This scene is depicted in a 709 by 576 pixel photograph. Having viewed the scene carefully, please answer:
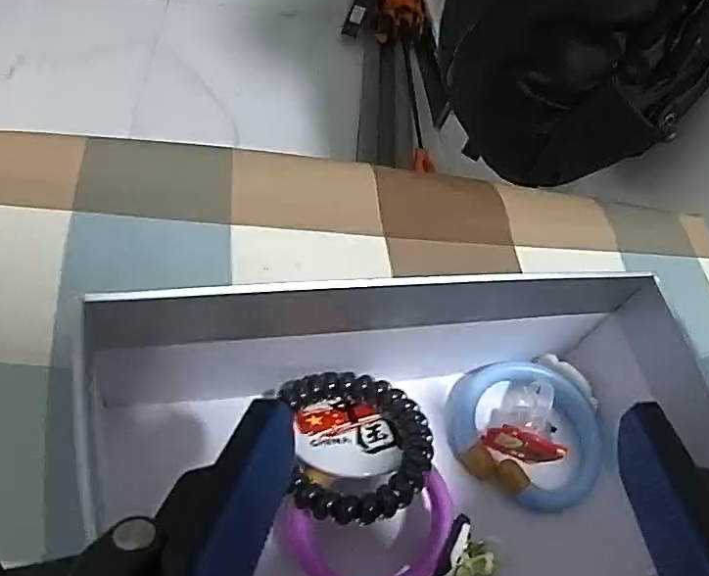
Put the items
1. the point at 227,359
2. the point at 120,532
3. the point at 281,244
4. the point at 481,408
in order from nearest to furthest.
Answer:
the point at 120,532, the point at 227,359, the point at 481,408, the point at 281,244

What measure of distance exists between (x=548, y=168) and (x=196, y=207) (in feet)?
1.174

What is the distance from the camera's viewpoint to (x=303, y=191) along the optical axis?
0.827 feet

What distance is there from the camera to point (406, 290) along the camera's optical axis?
0.161 meters

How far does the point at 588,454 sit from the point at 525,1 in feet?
1.212

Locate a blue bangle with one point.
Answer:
(576, 485)

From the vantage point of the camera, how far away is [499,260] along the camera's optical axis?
26.3 cm

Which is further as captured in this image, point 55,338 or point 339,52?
point 339,52

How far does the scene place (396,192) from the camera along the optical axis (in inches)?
10.52

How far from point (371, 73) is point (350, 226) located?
84.4cm

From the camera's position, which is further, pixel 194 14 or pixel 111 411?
pixel 194 14

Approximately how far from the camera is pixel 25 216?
20.2 centimetres

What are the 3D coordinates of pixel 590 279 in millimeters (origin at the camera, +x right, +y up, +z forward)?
(75, 2, 183)

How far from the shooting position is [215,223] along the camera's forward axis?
0.229 meters

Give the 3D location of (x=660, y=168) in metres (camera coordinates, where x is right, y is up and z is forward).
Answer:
(0.280, 0.110, 0.498)

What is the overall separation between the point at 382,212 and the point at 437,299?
0.097m

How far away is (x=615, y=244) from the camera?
0.293 meters

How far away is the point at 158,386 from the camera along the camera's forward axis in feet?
0.560

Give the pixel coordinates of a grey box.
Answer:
(355, 312)

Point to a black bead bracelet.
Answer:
[355, 451]
